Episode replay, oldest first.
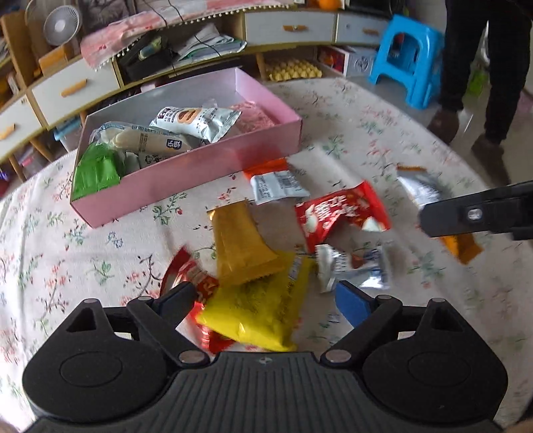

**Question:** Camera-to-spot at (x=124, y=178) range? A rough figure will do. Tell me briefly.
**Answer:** 187 mm or so.

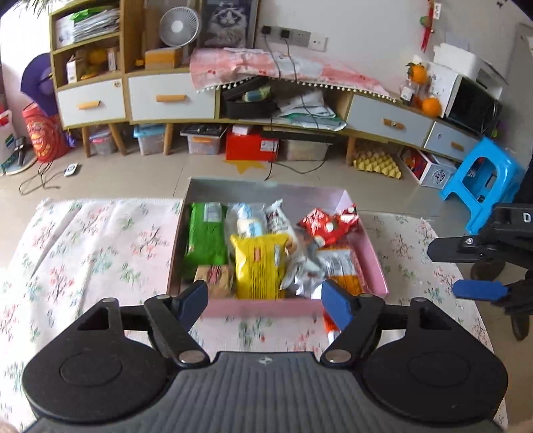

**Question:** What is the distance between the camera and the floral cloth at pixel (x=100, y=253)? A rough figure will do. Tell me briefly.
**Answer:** Approximately 274 mm.

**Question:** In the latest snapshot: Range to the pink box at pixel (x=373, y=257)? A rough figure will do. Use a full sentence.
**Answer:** The camera is 288 mm from the pink box at pixel (x=373, y=257).

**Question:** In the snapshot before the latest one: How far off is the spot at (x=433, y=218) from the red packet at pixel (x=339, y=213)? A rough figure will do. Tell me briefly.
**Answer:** The distance is about 88 mm.

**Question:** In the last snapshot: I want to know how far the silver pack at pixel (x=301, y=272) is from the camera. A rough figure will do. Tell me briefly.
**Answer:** 253 mm.

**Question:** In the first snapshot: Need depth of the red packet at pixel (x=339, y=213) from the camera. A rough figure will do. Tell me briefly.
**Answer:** I'd say 175 mm.

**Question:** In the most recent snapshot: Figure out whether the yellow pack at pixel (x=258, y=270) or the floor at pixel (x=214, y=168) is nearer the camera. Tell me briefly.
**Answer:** The yellow pack, it seems.

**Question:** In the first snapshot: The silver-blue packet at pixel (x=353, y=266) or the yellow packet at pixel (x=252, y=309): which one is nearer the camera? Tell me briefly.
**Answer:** Going with the yellow packet.

